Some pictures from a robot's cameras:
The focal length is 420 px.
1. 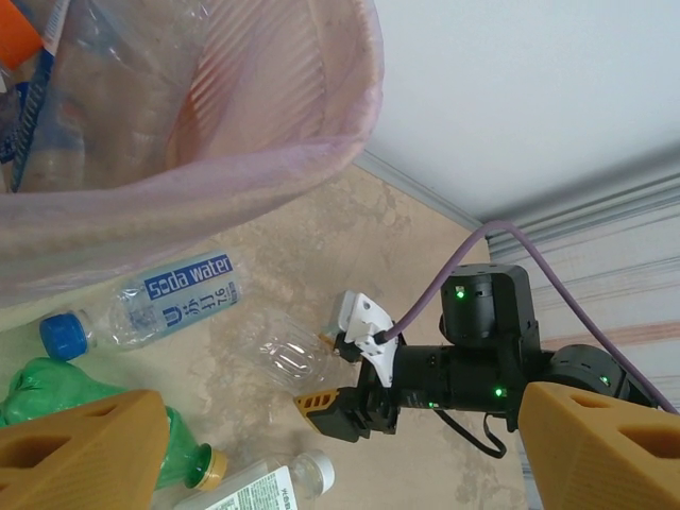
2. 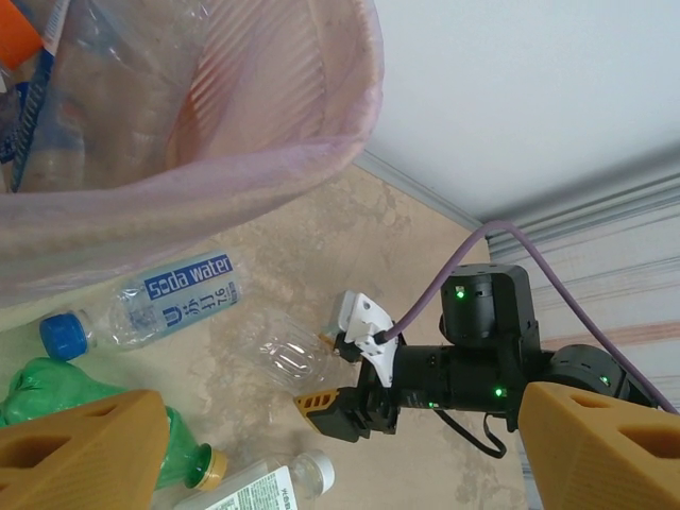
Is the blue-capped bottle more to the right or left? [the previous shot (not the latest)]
Left.
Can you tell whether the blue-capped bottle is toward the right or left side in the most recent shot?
Left.
